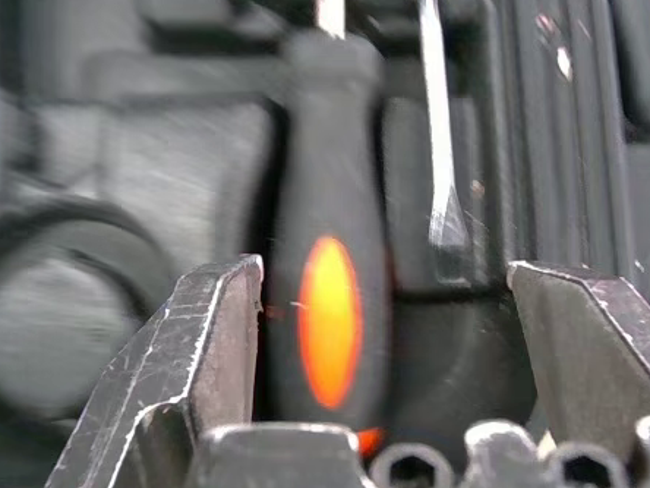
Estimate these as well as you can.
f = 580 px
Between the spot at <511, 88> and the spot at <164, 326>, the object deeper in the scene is the spot at <511, 88>.
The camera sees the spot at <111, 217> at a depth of five inches.
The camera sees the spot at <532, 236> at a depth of five inches.
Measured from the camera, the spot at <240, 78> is five inches away.
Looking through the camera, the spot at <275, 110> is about five inches away.
